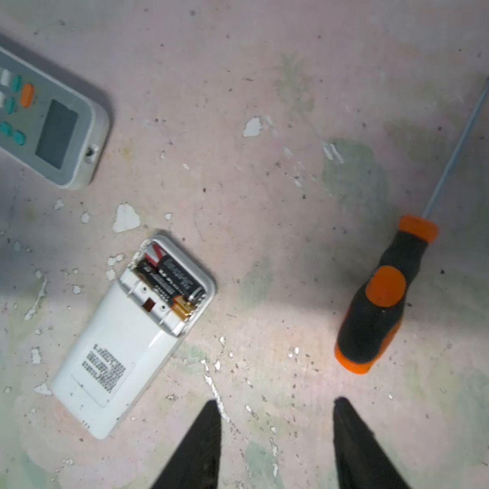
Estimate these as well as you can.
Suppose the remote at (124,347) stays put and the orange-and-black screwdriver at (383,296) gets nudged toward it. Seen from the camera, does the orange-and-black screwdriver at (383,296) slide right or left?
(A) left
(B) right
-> A
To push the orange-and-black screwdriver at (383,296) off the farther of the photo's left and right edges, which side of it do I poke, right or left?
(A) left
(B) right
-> B
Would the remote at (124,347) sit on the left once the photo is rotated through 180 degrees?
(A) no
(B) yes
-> A
